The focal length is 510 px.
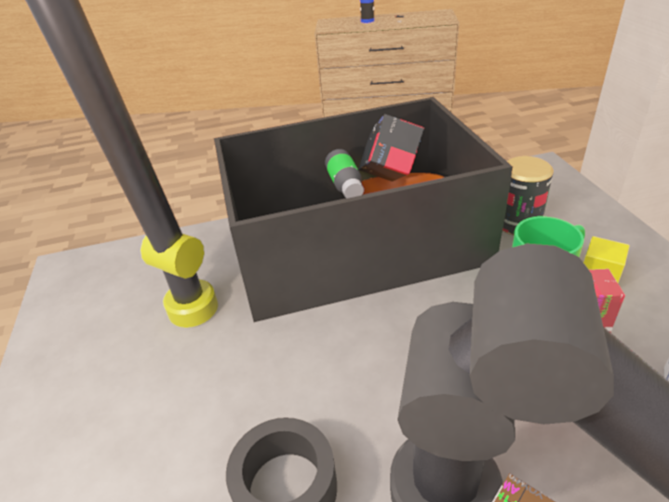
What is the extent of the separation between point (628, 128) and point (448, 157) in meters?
1.166

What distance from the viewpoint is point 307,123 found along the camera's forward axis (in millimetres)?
837

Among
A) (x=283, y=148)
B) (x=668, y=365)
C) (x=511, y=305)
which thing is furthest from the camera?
(x=283, y=148)

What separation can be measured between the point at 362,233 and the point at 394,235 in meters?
0.049

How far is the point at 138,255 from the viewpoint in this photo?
0.870 meters

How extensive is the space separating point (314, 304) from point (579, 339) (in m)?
0.473

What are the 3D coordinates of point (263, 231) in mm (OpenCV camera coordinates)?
(-89, -25, 636)

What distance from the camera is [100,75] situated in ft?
1.633

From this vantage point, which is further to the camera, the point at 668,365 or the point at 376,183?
the point at 376,183

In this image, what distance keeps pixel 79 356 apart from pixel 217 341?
0.634 ft

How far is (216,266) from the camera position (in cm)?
83.0

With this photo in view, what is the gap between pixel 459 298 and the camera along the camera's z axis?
28.87 inches

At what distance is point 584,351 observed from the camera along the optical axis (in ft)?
0.950

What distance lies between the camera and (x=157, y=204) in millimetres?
608

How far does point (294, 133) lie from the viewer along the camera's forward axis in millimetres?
841

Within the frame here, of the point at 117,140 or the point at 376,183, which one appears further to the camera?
the point at 376,183

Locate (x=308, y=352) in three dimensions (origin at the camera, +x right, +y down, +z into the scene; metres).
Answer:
(-0.035, 0.135, 0.676)

